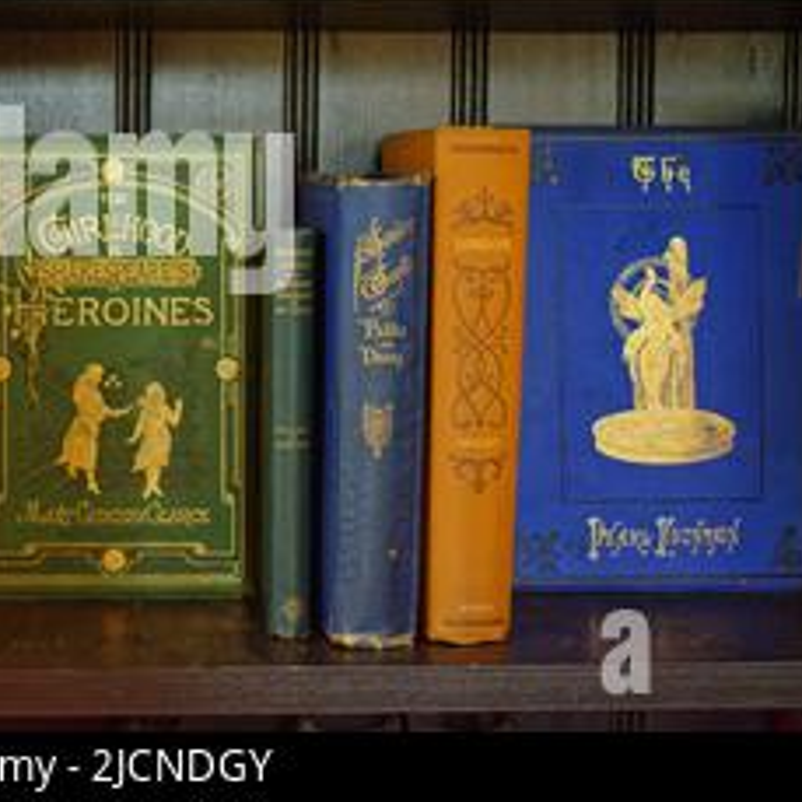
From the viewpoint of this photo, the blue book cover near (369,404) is 36.9 inches away.
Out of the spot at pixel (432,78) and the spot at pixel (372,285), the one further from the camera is the spot at pixel (432,78).
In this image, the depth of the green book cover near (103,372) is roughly 40.2 inches.
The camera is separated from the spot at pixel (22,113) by 42.9 inches.
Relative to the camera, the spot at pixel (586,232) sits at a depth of 40.7 inches.
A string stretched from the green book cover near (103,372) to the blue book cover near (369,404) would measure 5.2 inches.
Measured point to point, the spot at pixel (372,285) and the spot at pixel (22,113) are 8.7 inches apart.
